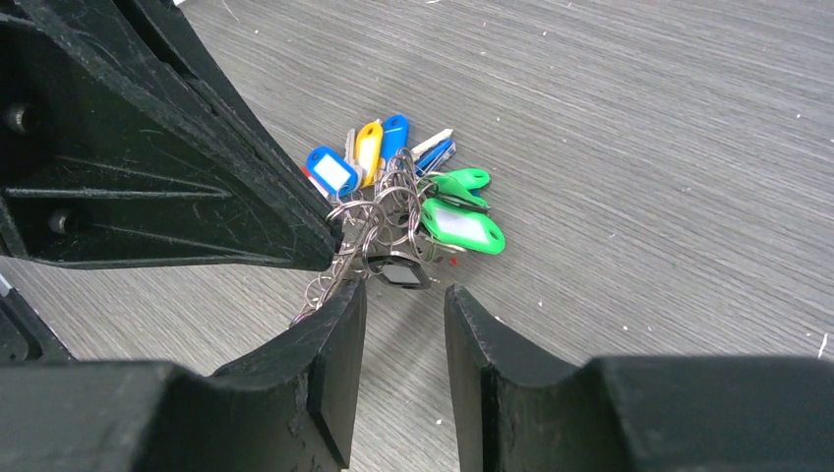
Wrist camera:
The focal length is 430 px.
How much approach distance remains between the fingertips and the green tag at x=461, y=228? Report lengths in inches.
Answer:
1.7in
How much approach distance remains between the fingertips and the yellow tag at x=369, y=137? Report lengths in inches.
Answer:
6.1in
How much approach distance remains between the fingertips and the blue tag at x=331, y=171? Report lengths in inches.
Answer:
5.1in
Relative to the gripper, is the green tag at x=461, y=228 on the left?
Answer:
no
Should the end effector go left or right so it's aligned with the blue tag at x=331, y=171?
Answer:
left
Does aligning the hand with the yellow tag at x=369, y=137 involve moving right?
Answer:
no
